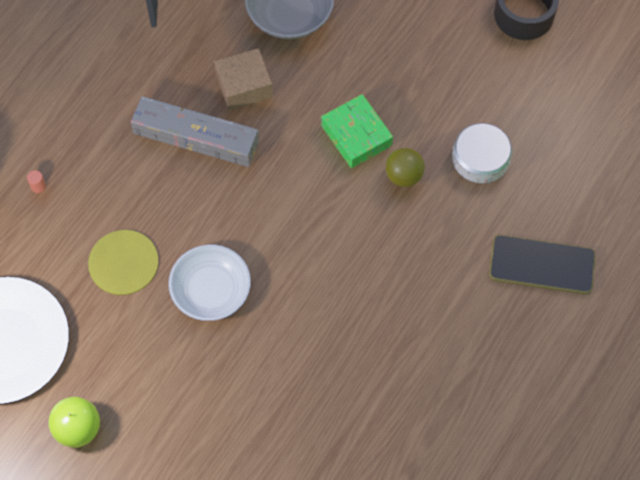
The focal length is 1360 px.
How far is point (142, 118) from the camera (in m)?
1.98
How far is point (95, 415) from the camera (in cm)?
179.6
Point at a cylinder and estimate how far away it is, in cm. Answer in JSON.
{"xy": [36, 181], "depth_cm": 195.0}
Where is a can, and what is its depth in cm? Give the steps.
Position in the image: (482, 153)
Edge pixels: (482, 123), (482, 182)
Span in pixels = 182 - 123 = 59 px
True span ~ 8.8 cm
Distance = focal length * true span / span in pixels = 1360 * 8.8 / 59 = 202.8 cm
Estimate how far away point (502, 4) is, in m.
2.05
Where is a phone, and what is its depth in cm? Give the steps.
Position in the image: (542, 264)
Edge pixels: (491, 257), (593, 272)
Span in pixels = sqrt((593 - 491)**2 + (272 - 257)**2) = 103 px
True span ~ 14.5 cm
Distance = focal length * true span / span in pixels = 1360 * 14.5 / 103 = 191.5 cm
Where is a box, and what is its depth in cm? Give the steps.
Position in the image: (195, 131)
Edge pixels: (134, 114), (255, 148)
Span in pixels = sqrt((255 - 134)**2 + (148 - 114)**2) = 126 px
True span ~ 18.7 cm
Distance = focal length * true span / span in pixels = 1360 * 18.7 / 126 = 201.8 cm
